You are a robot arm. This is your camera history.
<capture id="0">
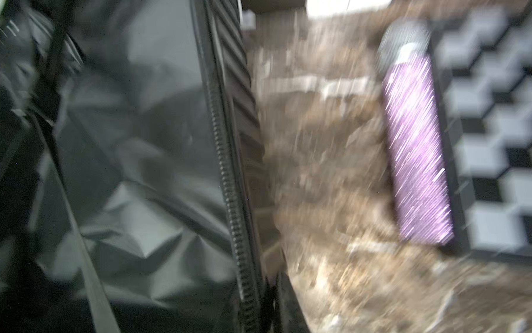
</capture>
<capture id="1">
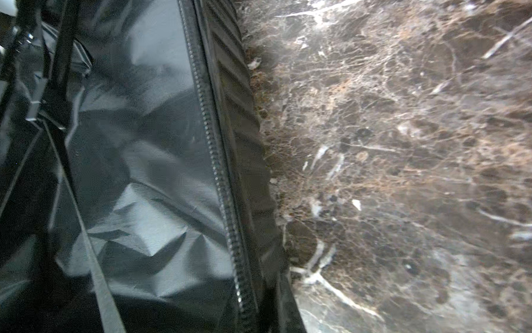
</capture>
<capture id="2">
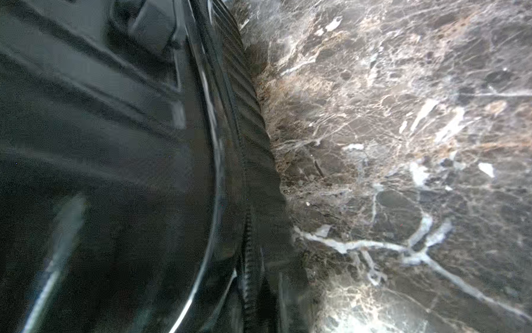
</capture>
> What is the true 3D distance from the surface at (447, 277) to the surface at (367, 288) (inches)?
About 1.7 in
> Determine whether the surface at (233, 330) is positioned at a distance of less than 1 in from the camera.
No
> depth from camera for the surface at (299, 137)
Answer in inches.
About 7.8 in
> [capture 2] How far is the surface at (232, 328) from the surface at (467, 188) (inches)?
About 5.8 in
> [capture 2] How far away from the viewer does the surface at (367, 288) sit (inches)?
About 5.3 in
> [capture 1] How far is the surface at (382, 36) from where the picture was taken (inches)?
About 7.3 in
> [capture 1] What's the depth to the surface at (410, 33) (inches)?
About 6.9 in
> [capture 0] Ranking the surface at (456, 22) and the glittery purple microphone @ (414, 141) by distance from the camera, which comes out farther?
The surface at (456, 22)
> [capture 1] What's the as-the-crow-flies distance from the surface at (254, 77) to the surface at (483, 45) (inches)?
About 7.3 in
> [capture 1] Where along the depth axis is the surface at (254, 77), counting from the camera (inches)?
About 8.8 in
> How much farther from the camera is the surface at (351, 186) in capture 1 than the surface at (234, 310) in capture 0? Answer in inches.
3.8 in
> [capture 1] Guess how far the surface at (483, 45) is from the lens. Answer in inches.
About 6.1 in
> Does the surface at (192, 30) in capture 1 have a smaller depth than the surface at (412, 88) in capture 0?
Yes
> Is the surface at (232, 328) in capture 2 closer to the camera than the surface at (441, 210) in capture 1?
Yes
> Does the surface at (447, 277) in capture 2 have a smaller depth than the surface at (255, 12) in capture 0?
Yes
